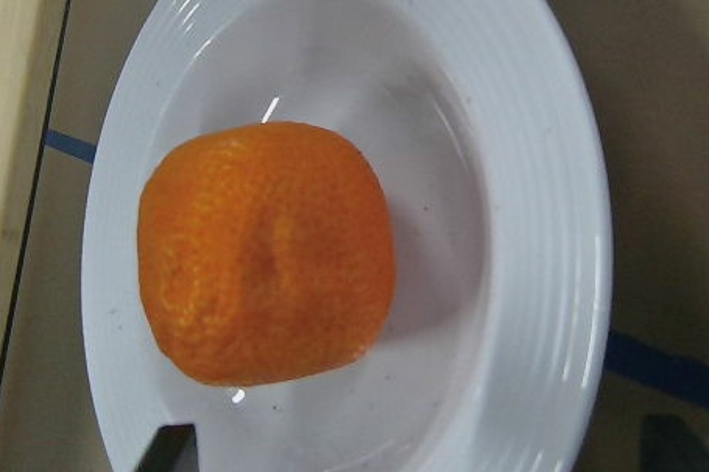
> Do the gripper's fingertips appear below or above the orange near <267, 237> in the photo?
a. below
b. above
a
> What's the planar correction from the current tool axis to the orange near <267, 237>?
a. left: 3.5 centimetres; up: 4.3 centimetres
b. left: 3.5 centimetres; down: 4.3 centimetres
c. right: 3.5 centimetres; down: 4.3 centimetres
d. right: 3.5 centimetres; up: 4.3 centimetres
a
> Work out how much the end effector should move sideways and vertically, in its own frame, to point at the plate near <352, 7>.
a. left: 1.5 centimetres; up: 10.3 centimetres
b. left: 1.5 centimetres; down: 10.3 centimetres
a
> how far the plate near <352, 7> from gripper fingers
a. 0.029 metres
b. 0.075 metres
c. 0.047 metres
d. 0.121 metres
d
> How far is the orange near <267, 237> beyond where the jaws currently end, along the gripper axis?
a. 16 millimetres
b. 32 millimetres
a
